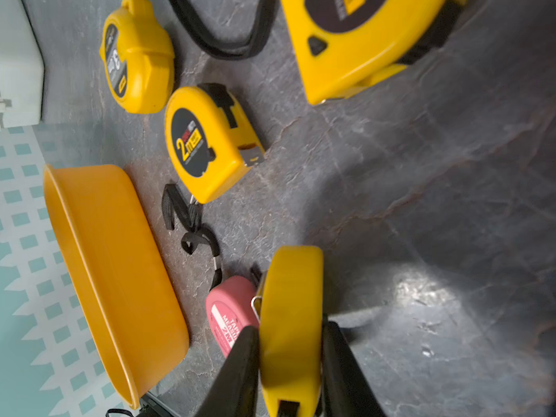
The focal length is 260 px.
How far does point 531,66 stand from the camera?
0.07 metres

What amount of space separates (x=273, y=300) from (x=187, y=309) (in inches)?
8.86

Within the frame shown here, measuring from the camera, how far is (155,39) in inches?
6.23

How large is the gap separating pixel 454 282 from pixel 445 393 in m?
0.05

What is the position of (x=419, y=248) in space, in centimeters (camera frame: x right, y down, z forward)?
(5.5, 1.4, 10.1)

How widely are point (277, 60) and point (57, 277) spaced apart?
35.06 inches

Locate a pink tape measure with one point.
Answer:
(227,313)

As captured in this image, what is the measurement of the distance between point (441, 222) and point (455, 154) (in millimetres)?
23

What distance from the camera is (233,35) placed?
0.449 feet

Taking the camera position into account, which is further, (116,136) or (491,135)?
(116,136)

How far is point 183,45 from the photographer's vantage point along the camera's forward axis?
170 millimetres

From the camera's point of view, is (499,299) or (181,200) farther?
(181,200)

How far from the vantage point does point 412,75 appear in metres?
0.09

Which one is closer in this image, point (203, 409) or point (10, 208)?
point (203, 409)

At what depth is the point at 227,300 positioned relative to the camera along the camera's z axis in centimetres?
17.9

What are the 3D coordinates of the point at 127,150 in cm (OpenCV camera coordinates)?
(-16.0, -5.9, 28.6)

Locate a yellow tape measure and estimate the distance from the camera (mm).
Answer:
(291,294), 96 mm

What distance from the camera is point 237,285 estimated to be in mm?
186

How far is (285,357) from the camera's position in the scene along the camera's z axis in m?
0.09
